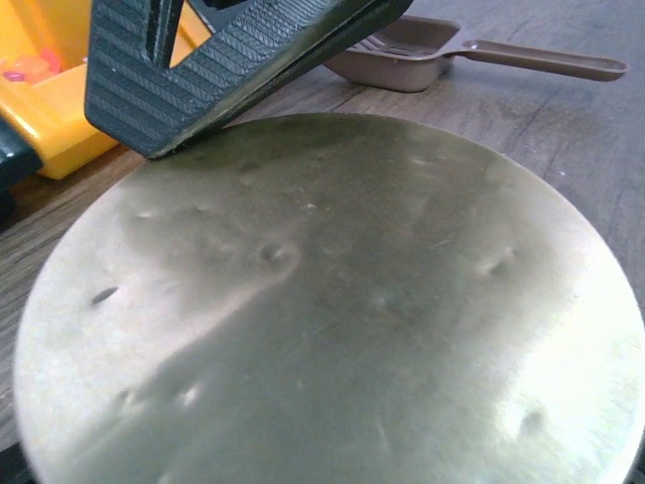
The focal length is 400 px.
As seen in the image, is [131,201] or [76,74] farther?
[76,74]

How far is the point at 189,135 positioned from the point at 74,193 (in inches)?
5.84

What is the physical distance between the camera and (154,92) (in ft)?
0.22

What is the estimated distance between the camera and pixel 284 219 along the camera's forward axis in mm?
60

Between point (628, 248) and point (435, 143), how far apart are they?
0.386ft

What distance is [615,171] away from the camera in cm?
18.3

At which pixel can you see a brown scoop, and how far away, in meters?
(403, 63), 0.237 meters

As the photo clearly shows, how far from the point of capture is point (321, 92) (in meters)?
0.26

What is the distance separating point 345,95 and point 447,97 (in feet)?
0.21

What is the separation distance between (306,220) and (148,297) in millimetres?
24

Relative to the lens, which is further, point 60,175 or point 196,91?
point 60,175

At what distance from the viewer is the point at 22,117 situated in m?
0.15

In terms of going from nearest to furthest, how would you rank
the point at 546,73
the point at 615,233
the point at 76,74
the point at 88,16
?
the point at 615,233
the point at 76,74
the point at 88,16
the point at 546,73

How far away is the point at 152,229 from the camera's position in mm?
60

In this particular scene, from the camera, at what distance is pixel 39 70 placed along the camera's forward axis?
0.27m

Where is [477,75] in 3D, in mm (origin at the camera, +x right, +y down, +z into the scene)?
(104, -117, 270)

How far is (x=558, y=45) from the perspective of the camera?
0.31m

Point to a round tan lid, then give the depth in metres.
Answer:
(333, 303), 0.049 metres

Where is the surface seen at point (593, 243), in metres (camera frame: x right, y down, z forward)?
(0.038, 0.000, 0.056)
